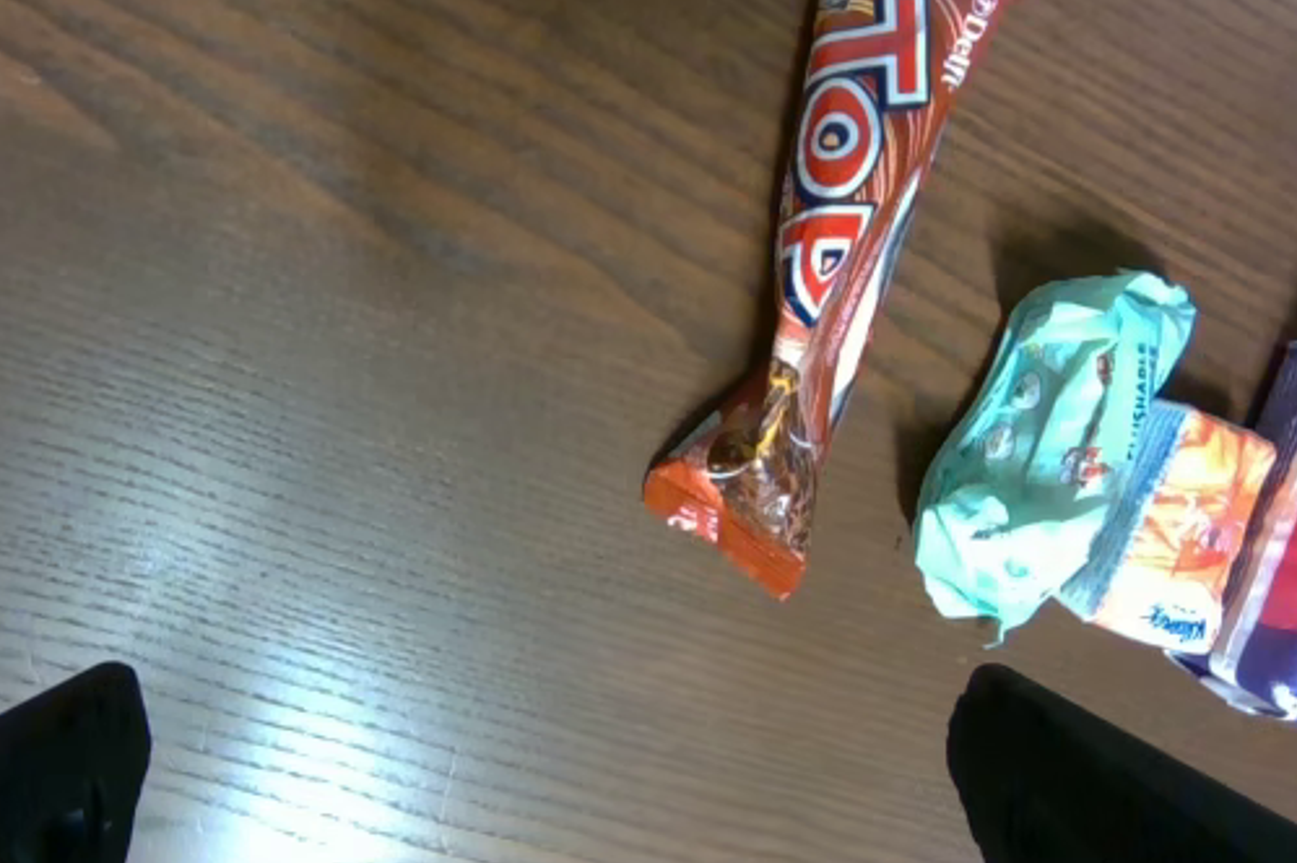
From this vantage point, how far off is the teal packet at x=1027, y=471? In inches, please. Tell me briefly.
In camera coordinates, the teal packet at x=1027, y=471 has a depth of 9.5 in.
